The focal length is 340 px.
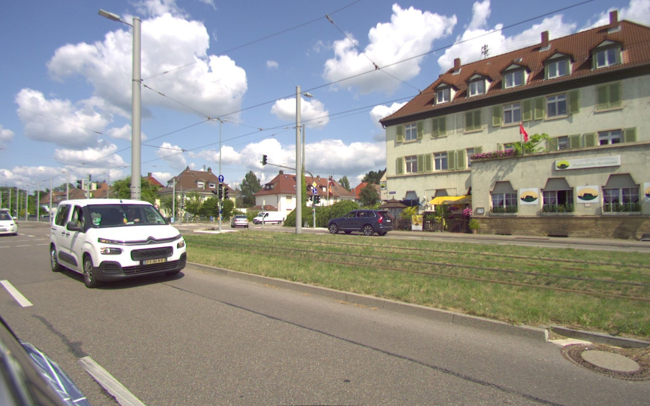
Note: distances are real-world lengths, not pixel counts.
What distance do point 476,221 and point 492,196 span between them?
1.99 meters

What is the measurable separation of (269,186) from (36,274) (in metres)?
69.5

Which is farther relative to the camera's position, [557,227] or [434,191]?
[434,191]

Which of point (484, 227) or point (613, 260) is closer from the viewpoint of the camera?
point (613, 260)

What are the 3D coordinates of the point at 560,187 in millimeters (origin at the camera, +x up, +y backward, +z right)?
(852, -20337, 14451)

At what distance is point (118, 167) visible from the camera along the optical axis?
120 ft

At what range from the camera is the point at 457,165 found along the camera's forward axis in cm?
2842

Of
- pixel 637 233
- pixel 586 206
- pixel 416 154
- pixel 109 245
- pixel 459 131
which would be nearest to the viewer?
pixel 109 245

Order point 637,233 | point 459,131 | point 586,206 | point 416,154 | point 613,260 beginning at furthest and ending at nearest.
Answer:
point 416,154
point 459,131
point 586,206
point 637,233
point 613,260

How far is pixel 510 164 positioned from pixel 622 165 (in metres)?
5.44

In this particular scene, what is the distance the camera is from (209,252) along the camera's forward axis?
1073cm

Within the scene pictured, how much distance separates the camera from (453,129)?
28842 mm

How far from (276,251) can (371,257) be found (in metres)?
3.33

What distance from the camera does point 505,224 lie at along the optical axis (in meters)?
22.0

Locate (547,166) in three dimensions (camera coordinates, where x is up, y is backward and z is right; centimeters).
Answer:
(206, -2058, 1385)

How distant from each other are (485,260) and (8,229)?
2774cm

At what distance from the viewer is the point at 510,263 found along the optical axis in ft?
28.1

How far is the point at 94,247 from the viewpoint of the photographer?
6860 millimetres

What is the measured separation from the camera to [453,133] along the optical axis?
28.8 meters

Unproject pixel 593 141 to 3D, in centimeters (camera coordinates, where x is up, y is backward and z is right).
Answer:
(390, -2264, 1837)

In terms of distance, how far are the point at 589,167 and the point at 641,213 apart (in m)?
3.30

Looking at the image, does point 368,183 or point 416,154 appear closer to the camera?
point 416,154

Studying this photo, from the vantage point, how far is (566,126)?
77.6ft
